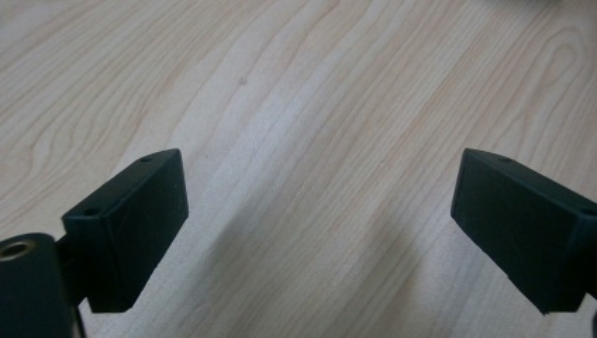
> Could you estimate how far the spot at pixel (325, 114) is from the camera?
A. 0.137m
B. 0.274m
A
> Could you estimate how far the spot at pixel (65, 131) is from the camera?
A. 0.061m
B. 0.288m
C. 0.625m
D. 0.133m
D
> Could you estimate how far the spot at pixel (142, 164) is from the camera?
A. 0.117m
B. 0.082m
B
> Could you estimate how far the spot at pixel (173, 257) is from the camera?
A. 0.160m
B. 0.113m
B
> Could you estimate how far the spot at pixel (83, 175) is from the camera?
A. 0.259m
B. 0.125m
B
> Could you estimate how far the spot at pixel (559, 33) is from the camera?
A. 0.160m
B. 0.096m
A
